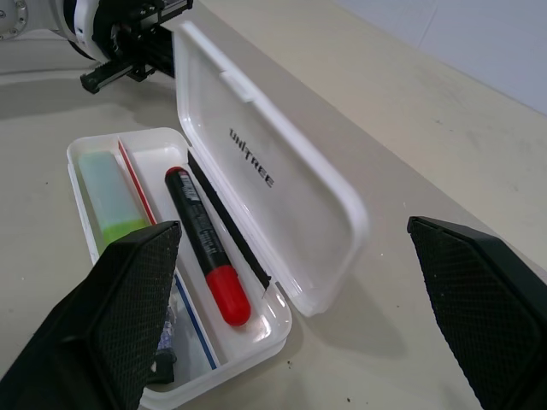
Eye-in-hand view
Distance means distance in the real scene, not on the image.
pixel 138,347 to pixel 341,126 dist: 38.2 centimetres
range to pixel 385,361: 20.2 centimetres
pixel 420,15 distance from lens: 68.4 centimetres
